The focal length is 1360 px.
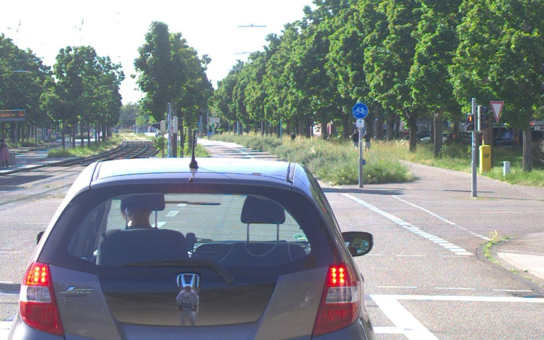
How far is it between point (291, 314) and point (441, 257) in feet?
52.4

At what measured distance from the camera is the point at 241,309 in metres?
5.73

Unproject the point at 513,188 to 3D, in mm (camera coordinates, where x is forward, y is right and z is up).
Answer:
(48456, 8577, -642)

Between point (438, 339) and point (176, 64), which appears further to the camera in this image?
point (176, 64)

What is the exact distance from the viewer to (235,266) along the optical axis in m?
7.15

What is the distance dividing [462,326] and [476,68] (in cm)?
4353

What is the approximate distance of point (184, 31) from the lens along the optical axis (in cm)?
6694

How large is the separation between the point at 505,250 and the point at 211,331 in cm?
1790

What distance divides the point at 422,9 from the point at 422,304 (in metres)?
63.4

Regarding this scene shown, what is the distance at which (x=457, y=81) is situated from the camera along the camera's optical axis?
66.6 metres

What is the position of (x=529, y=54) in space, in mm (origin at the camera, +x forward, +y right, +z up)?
(51923, 9800, 4379)

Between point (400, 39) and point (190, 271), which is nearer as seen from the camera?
point (190, 271)

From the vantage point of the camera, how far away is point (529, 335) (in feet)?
39.8

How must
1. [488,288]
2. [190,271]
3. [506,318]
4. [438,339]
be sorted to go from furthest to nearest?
[488,288] → [506,318] → [438,339] → [190,271]

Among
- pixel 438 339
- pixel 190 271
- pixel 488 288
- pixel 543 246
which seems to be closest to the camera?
pixel 190 271

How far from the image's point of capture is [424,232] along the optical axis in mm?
27599

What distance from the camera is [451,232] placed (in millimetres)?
27597

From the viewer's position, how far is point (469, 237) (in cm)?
2620

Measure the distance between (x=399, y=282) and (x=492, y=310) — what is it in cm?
299

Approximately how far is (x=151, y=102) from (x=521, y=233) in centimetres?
3218

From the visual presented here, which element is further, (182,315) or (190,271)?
(190,271)

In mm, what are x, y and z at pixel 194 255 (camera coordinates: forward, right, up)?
(7399, -424, -462)

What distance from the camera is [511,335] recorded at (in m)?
12.1
